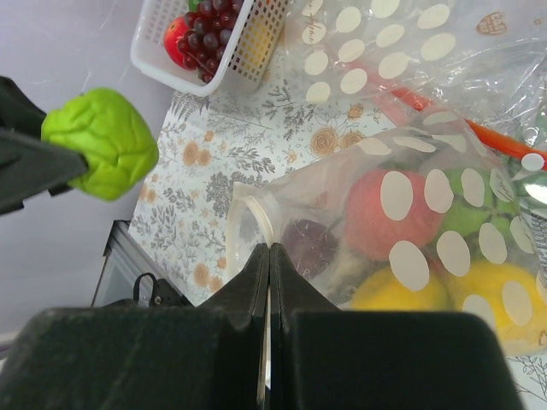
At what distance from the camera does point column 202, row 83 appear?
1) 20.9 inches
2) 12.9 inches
1

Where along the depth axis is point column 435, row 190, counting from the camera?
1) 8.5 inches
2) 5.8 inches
1

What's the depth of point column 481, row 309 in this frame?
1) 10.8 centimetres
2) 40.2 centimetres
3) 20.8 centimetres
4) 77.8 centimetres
3

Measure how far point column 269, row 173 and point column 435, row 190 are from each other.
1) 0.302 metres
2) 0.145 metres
1

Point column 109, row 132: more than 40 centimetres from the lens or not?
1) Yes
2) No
2

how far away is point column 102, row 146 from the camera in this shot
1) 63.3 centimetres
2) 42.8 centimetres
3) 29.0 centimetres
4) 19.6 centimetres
4

